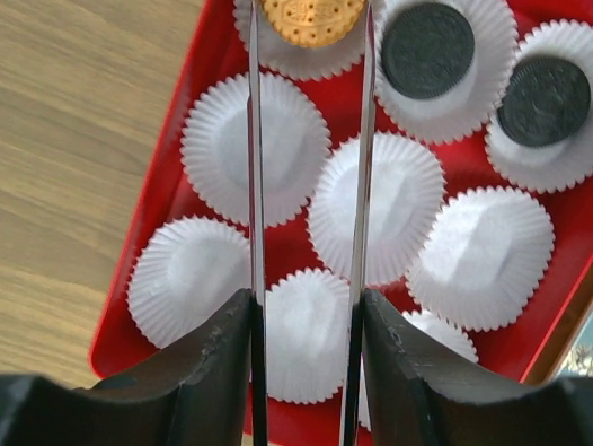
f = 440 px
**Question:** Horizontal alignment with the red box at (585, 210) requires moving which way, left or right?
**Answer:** right

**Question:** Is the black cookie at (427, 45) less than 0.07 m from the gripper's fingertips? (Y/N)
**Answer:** N

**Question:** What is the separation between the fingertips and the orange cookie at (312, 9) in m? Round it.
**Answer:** 0.14

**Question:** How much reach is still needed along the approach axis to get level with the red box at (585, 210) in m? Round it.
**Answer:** 0.07

